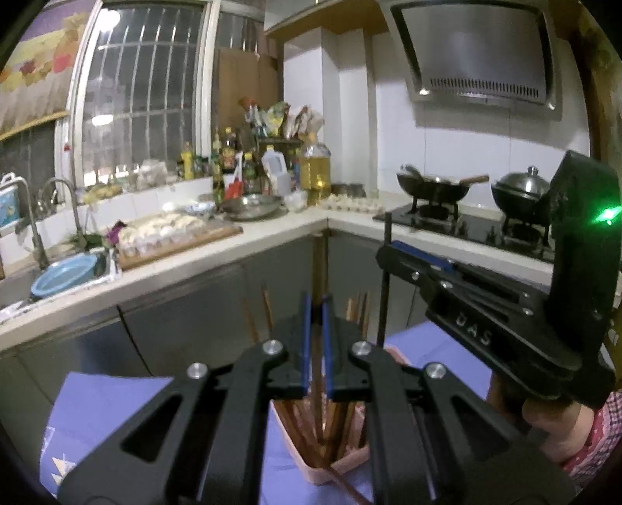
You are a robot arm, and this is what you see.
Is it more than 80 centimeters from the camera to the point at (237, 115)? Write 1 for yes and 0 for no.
1
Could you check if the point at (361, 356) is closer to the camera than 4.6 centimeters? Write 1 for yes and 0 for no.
0
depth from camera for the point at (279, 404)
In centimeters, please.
It's about 19.4 centimeters away.
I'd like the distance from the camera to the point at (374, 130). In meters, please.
1.178 meters from the camera.
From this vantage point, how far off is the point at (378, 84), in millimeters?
Maybe 1087 millimeters.
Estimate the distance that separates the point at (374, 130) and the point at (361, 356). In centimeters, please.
132.7 centimeters
